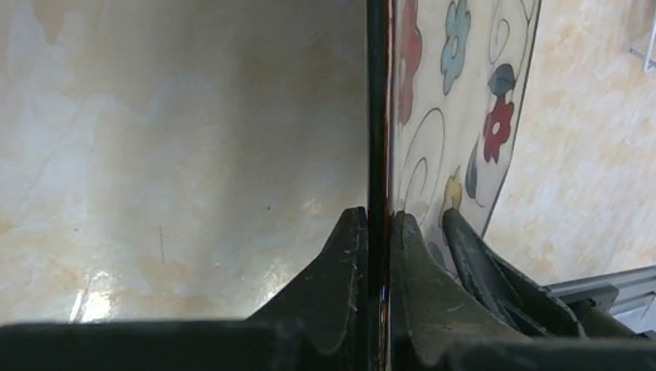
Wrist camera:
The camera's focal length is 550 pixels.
Q1. what depth is the spot at column 548, row 35 at
A rough figure will do. Say it as you would aloud.
A1. Thirty-one centimetres.

Q2. How much more remote from the camera is the spot at column 300, row 189 than the spot at column 477, row 69? A rough figure will do. Say it as you would aloud.
A2. Four centimetres.

Q3. Could you estimate how far the spot at column 492, row 292 is from the camera? A rough figure will do. Say it as you would aloud.
A3. Twenty-one centimetres.

Q4. Give the depth of the spot at column 144, row 185 relative to the camera. A rough figure will do. Say it as you would aloud.
A4. Twenty-one centimetres.

Q5. Next, the distance between the spot at column 300, row 189 and the spot at column 144, row 185. A rough figure will do. Say it as you would aloud.
A5. Seven centimetres.

